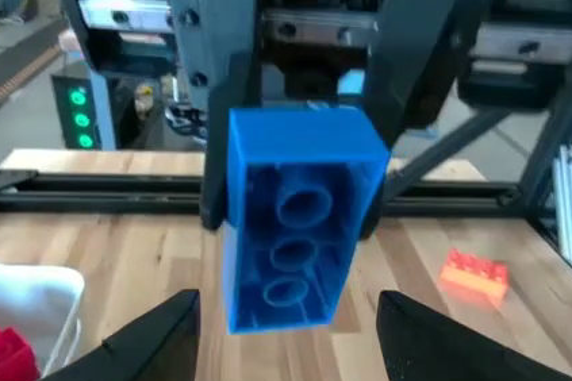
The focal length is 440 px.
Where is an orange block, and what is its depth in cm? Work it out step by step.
Location: (476, 273)
Endpoints: (470, 290), (482, 258)
Size in the image = √((482 - 470)² + (290 - 258)²) = 34 px
Physical size ≈ 3.9 cm
Depth = focal length · physical size / size in the image = 440 · 3.9 / 34 = 50.5 cm
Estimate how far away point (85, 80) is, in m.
2.16
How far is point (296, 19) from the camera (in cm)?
14.4
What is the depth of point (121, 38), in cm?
17.1
